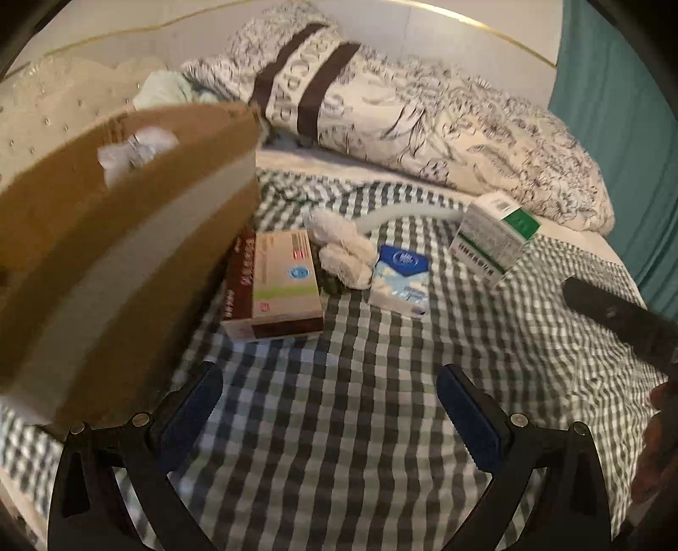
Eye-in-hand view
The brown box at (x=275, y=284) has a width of 7 centimeters.
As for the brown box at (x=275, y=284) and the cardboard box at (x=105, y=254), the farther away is the brown box.
